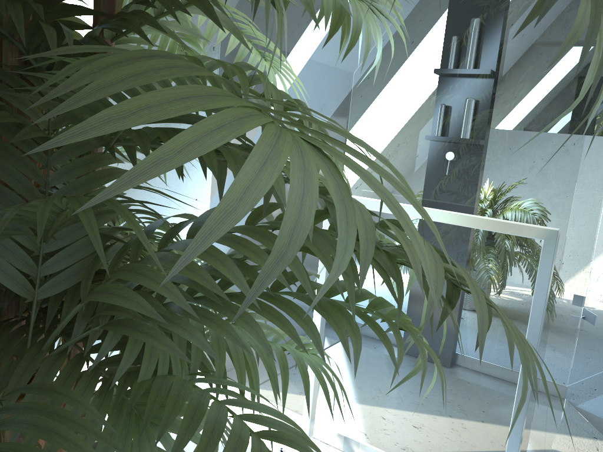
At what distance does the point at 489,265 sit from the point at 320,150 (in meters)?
1.32

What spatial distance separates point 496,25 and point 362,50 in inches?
15.4

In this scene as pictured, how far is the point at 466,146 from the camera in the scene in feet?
4.68

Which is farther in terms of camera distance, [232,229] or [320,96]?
[320,96]

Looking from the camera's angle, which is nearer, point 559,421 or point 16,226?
point 16,226

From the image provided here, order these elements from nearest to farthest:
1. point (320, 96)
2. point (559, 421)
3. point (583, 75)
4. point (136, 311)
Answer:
point (136, 311)
point (583, 75)
point (320, 96)
point (559, 421)

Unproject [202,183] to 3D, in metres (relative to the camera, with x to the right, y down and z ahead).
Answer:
(-0.38, -0.16, 1.99)

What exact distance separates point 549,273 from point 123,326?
1.08 meters

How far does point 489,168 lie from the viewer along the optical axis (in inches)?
55.1

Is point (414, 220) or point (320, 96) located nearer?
point (414, 220)

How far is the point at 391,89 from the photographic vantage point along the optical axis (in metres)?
1.53

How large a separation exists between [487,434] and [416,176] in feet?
2.48

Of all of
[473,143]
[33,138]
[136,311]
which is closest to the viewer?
[136,311]

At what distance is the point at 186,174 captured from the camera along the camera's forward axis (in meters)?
2.04

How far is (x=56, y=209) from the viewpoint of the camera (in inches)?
15.1

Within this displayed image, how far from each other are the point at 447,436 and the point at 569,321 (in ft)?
3.39

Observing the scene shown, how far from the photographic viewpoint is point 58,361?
0.44 m

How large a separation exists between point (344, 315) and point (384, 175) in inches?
10.6

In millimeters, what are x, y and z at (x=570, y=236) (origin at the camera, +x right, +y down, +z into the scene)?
(1137, 44, 2208)

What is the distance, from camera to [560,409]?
218 centimetres

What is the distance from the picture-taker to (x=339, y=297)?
1.70m

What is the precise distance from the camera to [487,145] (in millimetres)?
1395

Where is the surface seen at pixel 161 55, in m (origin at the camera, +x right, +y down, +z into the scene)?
(-0.06, -0.07, 0.22)
